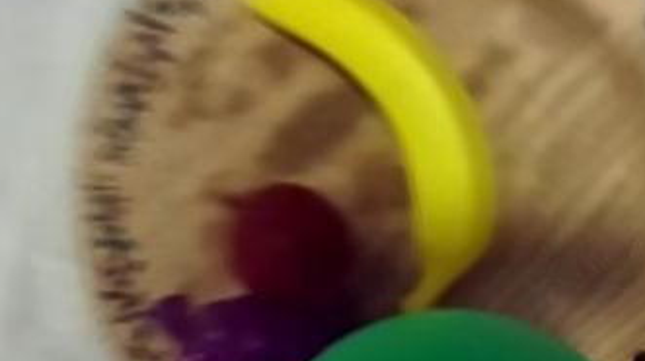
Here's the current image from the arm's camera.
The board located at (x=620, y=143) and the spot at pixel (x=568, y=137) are 0.023 m apart.
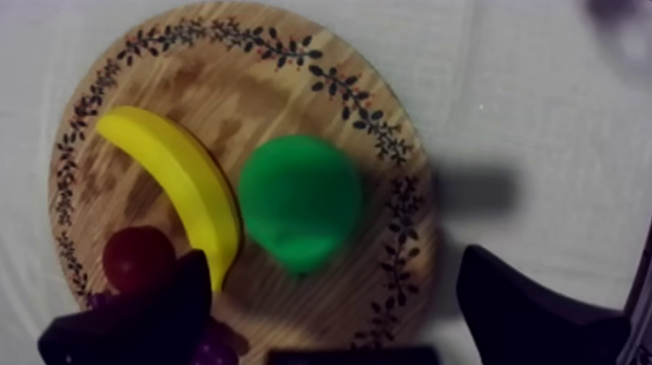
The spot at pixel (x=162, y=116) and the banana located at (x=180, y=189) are 0.058 m apart.
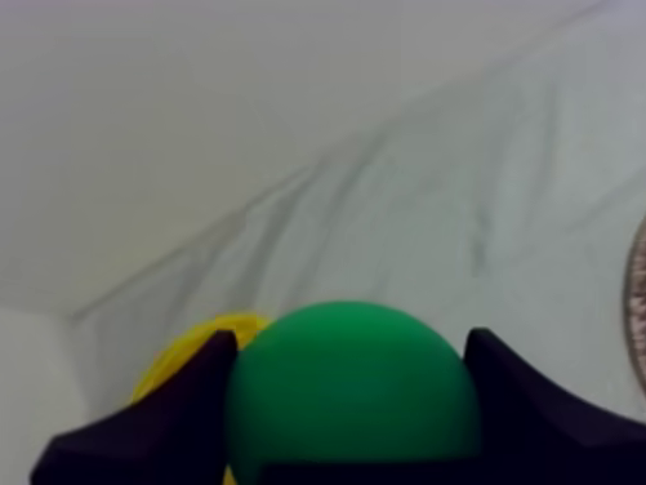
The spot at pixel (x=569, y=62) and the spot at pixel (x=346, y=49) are 0.271 m apart.
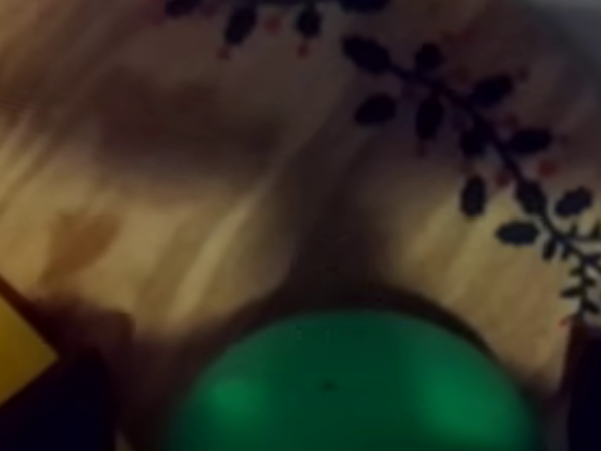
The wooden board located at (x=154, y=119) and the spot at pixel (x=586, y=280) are 0.090 m apart.
